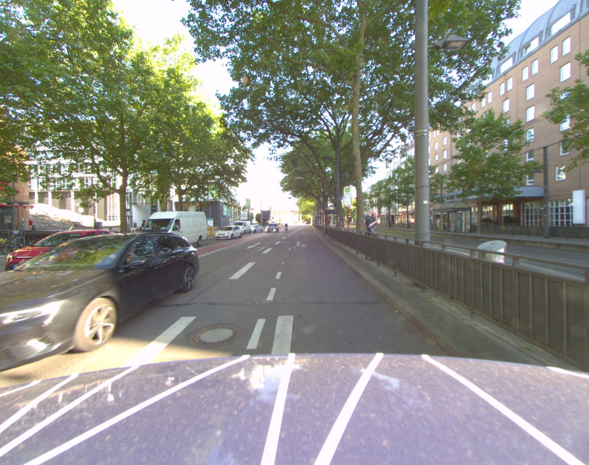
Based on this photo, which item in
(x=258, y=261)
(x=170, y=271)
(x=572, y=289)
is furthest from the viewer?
(x=258, y=261)

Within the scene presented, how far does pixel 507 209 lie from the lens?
124ft

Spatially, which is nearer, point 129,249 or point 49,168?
point 129,249

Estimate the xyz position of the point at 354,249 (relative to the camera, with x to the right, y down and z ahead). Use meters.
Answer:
(2.54, 0.71, 11.09)

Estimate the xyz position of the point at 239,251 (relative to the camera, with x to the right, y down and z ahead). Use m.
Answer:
(-3.41, 1.13, 15.98)

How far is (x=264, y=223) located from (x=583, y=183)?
6112 cm

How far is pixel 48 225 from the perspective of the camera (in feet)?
143

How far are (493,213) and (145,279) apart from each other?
4911 centimetres

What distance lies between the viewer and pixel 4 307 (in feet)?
9.14

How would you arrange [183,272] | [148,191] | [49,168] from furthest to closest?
[148,191], [49,168], [183,272]

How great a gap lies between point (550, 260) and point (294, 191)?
34.9 m

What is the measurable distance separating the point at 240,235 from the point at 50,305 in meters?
26.8

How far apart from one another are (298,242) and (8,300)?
18485mm

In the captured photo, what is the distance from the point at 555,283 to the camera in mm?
2317

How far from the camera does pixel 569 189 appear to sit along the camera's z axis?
28.6 meters

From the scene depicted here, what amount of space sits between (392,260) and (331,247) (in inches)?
336

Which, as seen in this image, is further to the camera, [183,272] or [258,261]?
[258,261]

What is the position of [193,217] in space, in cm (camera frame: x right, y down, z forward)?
(-696, -101, 1778)

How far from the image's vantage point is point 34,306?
291 centimetres

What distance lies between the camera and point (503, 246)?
16628mm

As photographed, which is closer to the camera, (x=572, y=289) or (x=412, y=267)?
(x=572, y=289)

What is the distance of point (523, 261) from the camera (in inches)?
419

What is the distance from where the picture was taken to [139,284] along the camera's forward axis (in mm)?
4133
